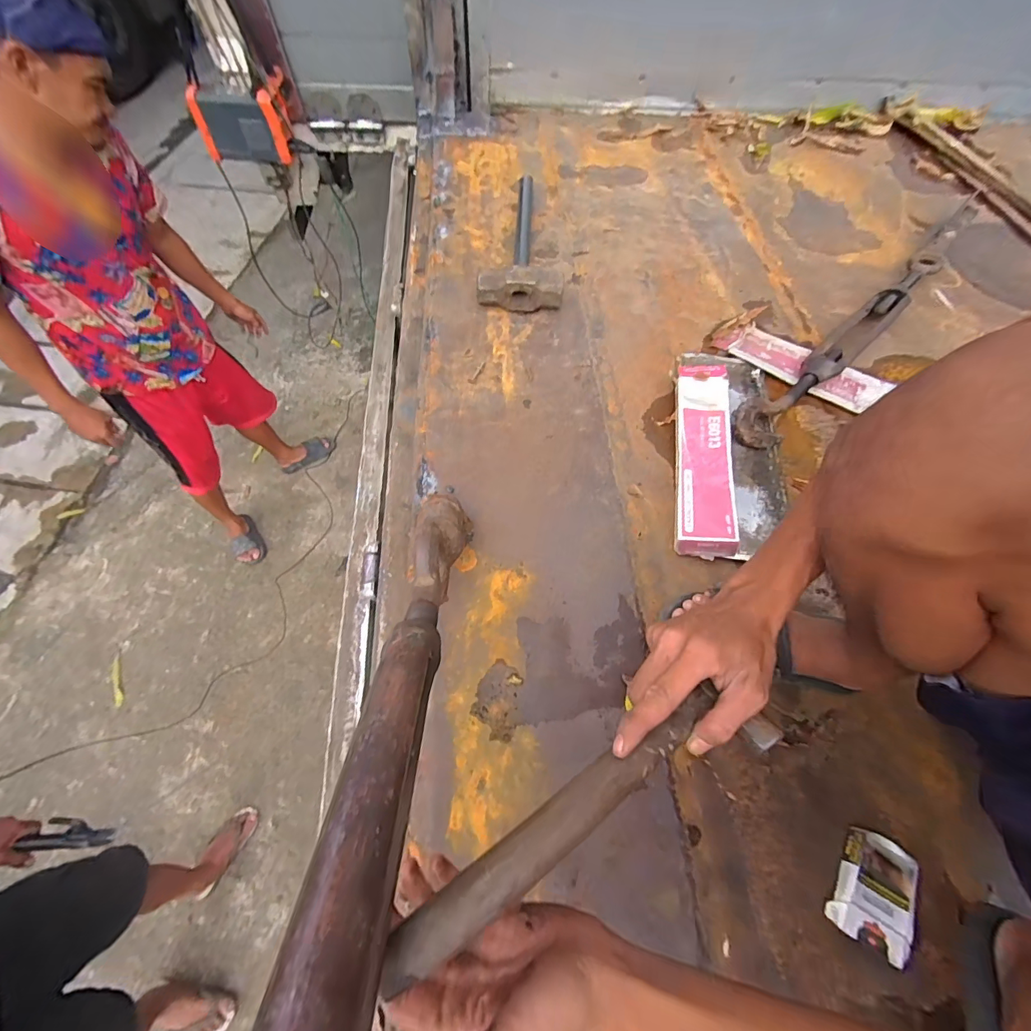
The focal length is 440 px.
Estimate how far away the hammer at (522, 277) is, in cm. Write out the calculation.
Edge pixels: (530, 176), (506, 311)
Physical span across the view ≈ 27.9 cm
Span in the image = √((530 - 506)² + (311 - 176)²) = 137 px
Distance = focal length · physical span / span in the image = 440 · 27.9 / 137 = 89.6 cm
